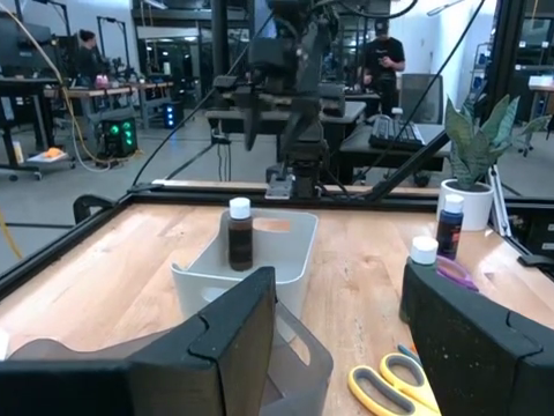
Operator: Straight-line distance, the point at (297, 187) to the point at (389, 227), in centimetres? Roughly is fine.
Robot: about 21 cm
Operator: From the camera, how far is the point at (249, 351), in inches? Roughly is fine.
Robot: about 3 in
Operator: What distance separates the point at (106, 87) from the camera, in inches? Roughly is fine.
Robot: about 162 in
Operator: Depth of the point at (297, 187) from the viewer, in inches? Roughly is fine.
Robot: about 31 in
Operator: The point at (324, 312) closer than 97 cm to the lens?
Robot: yes
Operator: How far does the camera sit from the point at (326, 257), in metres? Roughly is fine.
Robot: about 0.58 m
